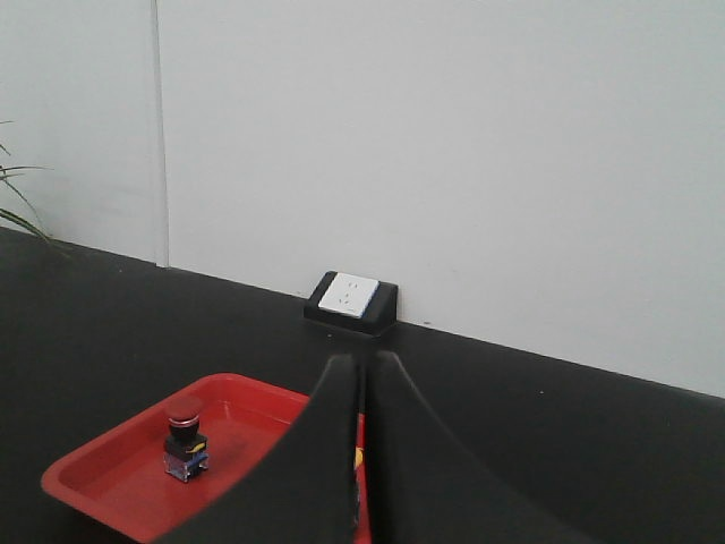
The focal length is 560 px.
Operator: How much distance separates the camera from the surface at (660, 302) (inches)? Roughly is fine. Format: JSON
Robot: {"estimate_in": 32}
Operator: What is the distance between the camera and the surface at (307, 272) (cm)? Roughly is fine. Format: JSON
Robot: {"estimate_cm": 110}
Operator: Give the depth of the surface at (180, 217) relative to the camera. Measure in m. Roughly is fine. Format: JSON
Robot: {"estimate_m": 1.23}
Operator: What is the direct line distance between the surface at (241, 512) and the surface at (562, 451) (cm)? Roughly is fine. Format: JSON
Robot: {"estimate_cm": 67}
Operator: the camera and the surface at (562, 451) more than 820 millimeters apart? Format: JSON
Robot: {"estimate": false}
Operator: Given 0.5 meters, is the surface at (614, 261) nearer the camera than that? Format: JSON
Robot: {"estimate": false}
